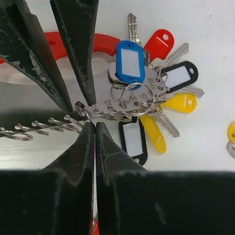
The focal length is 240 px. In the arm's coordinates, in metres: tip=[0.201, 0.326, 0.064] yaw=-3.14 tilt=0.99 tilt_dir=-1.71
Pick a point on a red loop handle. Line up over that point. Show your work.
Red loop handle: pixel (105, 43)
Where the gripper would land: (82, 125)
Offset right in the picture ≈ 0.016 m
Offset up in the picture ≈ 0.067 m
Picture right, in the arm's axes = (cos(yaw), sin(yaw)) = (cos(-3.14), sin(-3.14)) = (-1.000, -0.002)
Picture up, in the arm's axes = (-sin(yaw), cos(yaw)) = (0.002, -1.000)
Move = offset right × picture right + offset up × picture up = 0.016 × (-1.000, -0.002) + 0.067 × (0.002, -1.000) = (-0.016, -0.067) m
Target = tip + move = (0.201, 0.326) + (-0.016, -0.067) = (0.185, 0.259) m
Distance to move = √((-0.016)² + (-0.067)²) = 0.069 m
Lined up already (within 0.02 m)? 0.069 ≥ 0.02, so no
